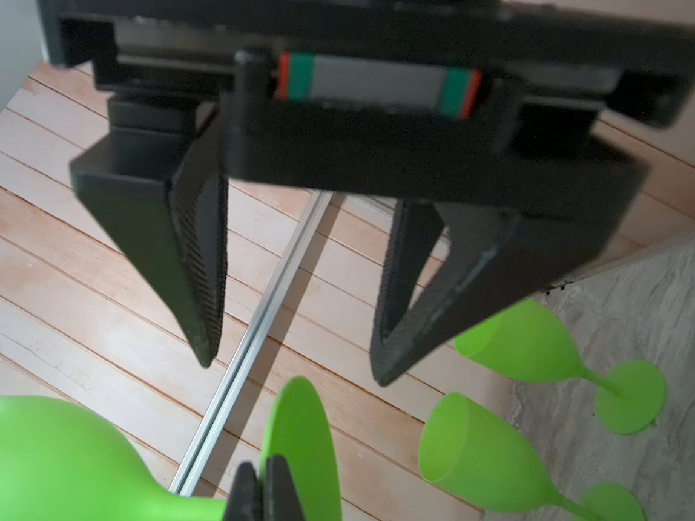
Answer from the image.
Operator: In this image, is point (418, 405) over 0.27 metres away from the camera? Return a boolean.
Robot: True
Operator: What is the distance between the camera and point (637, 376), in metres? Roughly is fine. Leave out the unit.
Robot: 0.49
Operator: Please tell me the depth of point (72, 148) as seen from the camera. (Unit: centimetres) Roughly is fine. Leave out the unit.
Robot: 62
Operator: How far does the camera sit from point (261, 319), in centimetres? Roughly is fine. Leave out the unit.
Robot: 58
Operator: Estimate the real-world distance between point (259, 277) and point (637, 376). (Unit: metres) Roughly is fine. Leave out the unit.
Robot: 0.47
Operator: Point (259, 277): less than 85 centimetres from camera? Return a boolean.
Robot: True
